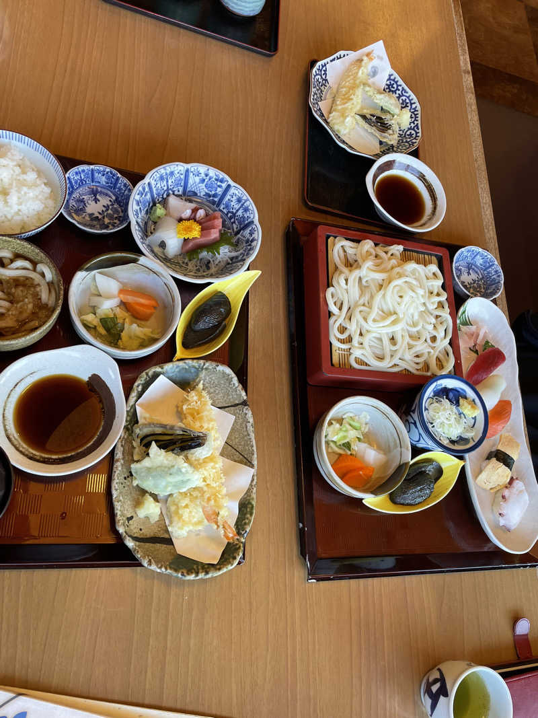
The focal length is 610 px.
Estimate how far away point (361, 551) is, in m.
0.646
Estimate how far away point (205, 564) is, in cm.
57.2
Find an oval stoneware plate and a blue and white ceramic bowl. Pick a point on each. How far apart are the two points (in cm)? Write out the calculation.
Oval stoneware plate: at (233, 449), depth ~ 62.7 cm
Blue and white ceramic bowl: at (212, 201), depth ~ 71.4 cm
Difference across the image ~ 28.0 cm
Depth difference = 71.4 - 62.7 = 8.7 cm
Total distance = sqrt(difference across the image**2 + depth difference**2) = sqrt(28.0**2 + 8.7**2) = 29.3 cm
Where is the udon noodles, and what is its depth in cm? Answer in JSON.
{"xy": [389, 310], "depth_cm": 71.9}
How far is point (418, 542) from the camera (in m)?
0.677
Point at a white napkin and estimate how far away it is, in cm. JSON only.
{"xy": [231, 471], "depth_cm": 61.5}
